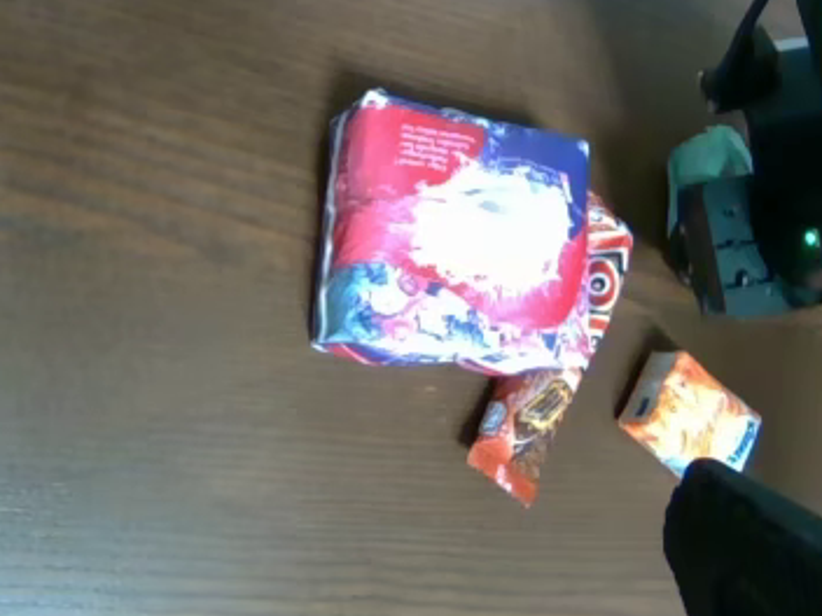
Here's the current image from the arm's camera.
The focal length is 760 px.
Prompt: Quick one: is the red snack packet near 533,395 leftward of the tool tip?
Response: no

Prompt: fingertips to the red snack packet near 533,395, forward component along the gripper's axis only? In inches, please.
Response: 9.5

